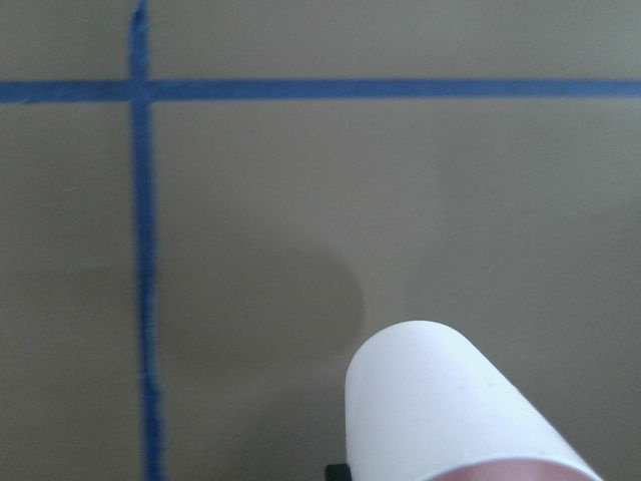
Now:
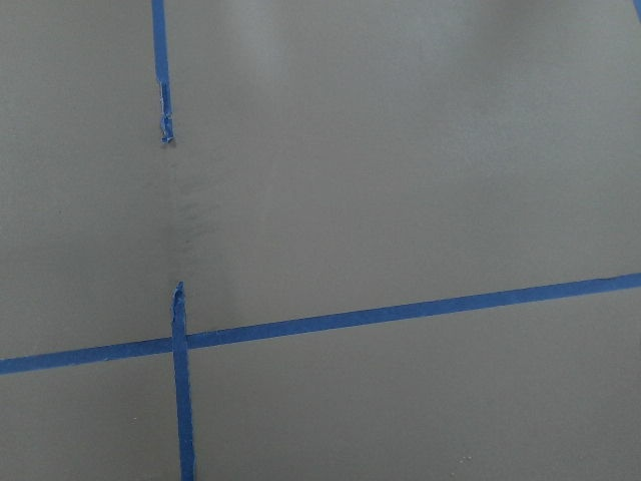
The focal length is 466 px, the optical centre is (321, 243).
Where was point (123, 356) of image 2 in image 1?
[52, 99]
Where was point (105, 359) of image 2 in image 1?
[24, 100]
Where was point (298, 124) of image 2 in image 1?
out of view
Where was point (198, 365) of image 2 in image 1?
[165, 125]
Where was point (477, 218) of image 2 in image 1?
out of view
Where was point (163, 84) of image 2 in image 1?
out of view
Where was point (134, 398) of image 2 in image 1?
[71, 160]
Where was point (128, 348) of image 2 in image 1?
[60, 88]
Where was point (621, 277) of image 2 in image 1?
out of view
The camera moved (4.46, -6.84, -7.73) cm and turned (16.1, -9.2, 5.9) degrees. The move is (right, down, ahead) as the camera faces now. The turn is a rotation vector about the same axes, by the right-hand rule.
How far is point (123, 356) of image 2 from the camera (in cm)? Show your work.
Same point in image 1: (52, 99)
Lens distortion: small
With the camera's turn undone = (52, 99) rotated by (-16.1, 9.2, -5.9) degrees = (146, 261)
Parallax in y = 261 - 356 = -95 px
Pixels from centre = 261 - 243 = 18 px
Depth = (focal length · move down - pixels from centre · move ahead) / parallax = (466 · (-6.84) - 18 · (-7.73)) / (-95) = (-3187.44 - (-139.14)) / (-95) = -3048.3 / (-95) = 32.1 cm
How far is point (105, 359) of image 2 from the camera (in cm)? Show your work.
Same point in image 1: (24, 100)
Lens distortion: small
With the camera's turn undone = (24, 100) rotated by (-16.1, 9.2, -5.9) degrees = (123, 265)
Parallax in y = 265 - 359 = -94 px
Pixels from centre = 265 - 243 = 22 px
Depth = (focal length · move down - pixels from centre · move ahead) / parallax = (466 · (-6.84) - 22 · (-7.73)) / (-94) = (-3187.44 - (-170.06)) / (-94) = -3017.38 / (-94) = 32.1 cm
